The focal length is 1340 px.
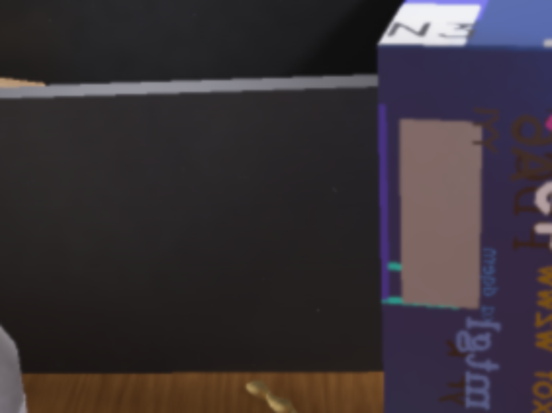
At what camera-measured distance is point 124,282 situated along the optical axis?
526 mm

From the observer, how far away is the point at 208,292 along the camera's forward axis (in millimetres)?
526

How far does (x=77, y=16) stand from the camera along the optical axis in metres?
0.740

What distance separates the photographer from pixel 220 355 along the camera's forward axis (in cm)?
53.7

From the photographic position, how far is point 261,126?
0.496 metres

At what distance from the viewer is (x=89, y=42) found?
0.746 m

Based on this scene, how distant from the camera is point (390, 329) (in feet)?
1.009

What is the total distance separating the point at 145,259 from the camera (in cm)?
52.1
